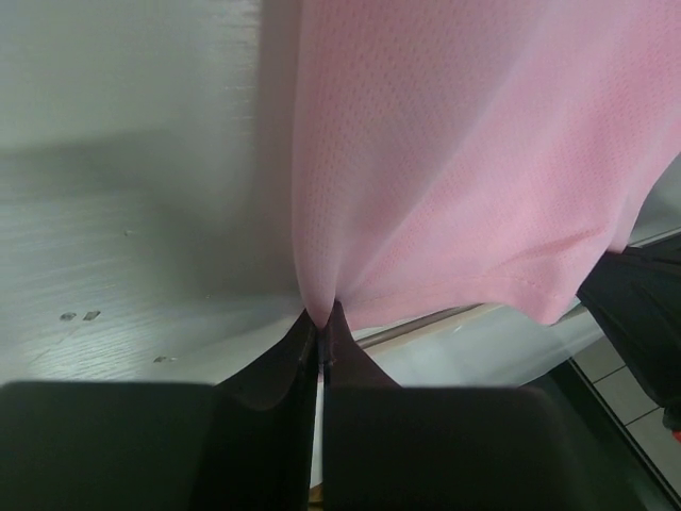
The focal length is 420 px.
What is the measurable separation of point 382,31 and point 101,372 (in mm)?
125

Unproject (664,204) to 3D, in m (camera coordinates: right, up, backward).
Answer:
(0.204, 0.034, -0.260)

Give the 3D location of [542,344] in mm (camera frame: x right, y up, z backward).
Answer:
(229, -96, -472)

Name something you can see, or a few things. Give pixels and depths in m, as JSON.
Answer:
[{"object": "pink t-shirt", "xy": [458, 160], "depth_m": 0.118}]

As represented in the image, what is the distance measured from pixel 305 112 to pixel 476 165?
0.06m

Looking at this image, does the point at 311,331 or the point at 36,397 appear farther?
the point at 311,331

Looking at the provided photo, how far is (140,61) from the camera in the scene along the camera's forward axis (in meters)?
0.06

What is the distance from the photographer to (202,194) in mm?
90

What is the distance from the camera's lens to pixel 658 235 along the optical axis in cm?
31.6

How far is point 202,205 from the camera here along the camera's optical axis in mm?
93

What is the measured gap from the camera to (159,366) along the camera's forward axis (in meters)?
0.14

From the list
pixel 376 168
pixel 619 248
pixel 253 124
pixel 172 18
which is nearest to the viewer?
pixel 172 18

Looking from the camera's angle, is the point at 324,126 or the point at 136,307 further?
the point at 136,307

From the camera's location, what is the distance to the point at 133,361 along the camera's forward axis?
0.13 meters

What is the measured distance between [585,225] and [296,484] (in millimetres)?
154

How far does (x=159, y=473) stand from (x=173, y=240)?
76 mm

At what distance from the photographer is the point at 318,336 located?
0.372 feet

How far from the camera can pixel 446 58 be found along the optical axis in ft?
0.28
